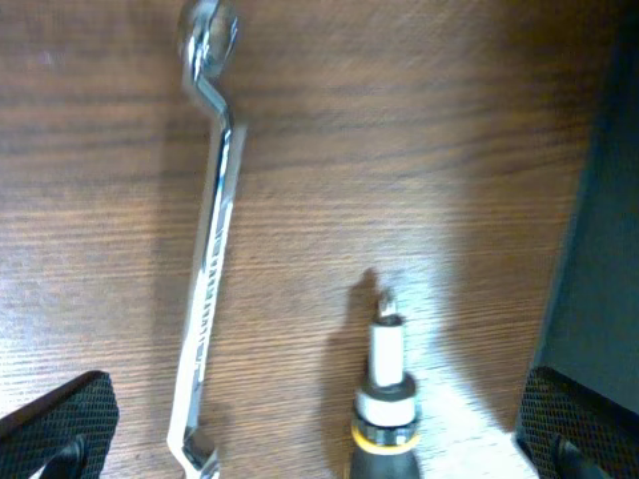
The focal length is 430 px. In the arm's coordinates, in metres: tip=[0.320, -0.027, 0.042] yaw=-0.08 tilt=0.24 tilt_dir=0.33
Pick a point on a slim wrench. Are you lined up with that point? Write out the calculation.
Slim wrench: at (209, 19)
Going straight down, the gripper lands at: (282, 282)
Offset right in the picture ≈ -0.017 m
Offset up in the picture ≈ 0.079 m
Picture right, in the arm's axes = (cos(yaw), sin(yaw)) = (cos(-0.08), sin(-0.08)) = (0.997, -0.080)
Picture up, in the arm's axes = (-sin(yaw), cos(yaw)) = (0.080, 0.997)
Move = offset right × picture right + offset up × picture up = -0.017 × (0.997, -0.080) + 0.079 × (0.080, 0.997) = (-0.011, 0.080) m
New position = tip + move = (0.320, -0.027) + (-0.011, 0.080) = (0.309, 0.053) m
Distance to move = √((-0.011)² + 0.080²) = 0.081 m
Lined up (within 0.02 m)? 0.081 ≥ 0.02, so no
